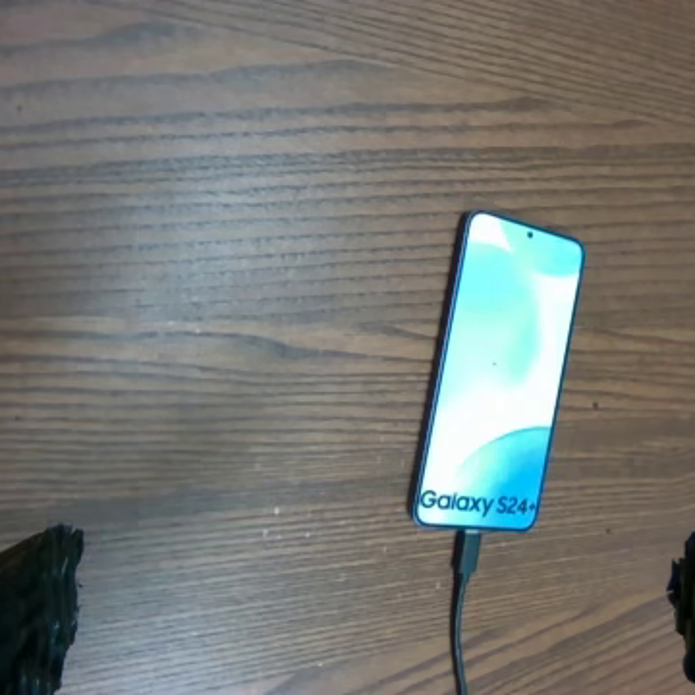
Would the tool's pointing direction hit within 50 millimeters of the phone at pixel (512, 305)? no
how far in front of the tool tip is the phone at pixel (512, 305), along the approach
(in millimeters) Reply in plain English. Along where the gripper points, the separation between its tips and the phone at pixel (512, 305) is 224 millimeters.
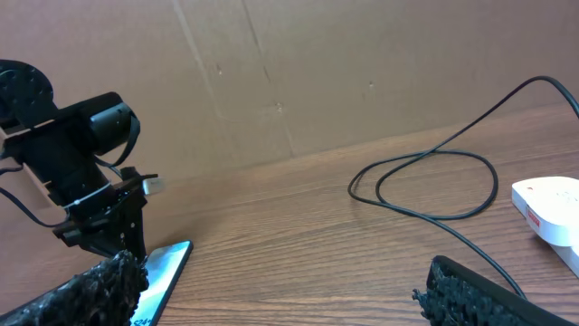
how far in front of the tool tip is the white adapter at pixel (545, 196), along the approach
(in millimeters) Reply in plain English. Along where the gripper points, the separation between its tips and the white adapter at pixel (545, 196) is 175 millimeters.
